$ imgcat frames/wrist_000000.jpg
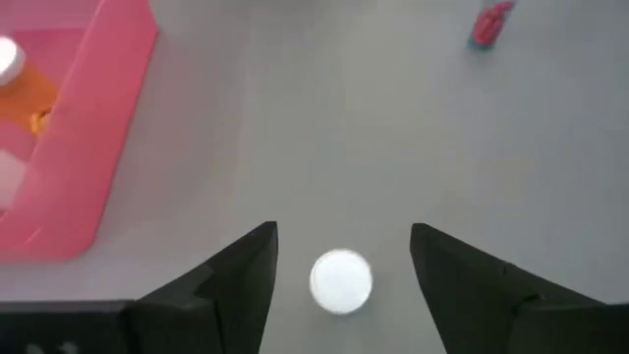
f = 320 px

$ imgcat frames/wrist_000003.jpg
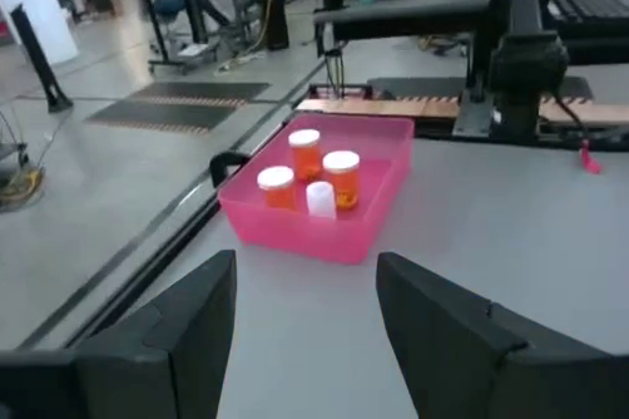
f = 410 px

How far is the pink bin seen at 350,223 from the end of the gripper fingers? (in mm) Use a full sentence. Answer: Right now, the pink bin seen at 350,223 is 310 millimetres from the gripper tips.
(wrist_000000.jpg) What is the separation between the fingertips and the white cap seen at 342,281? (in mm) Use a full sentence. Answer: Measured at the fingertips, my distance to the white cap seen at 342,281 is 34 millimetres.
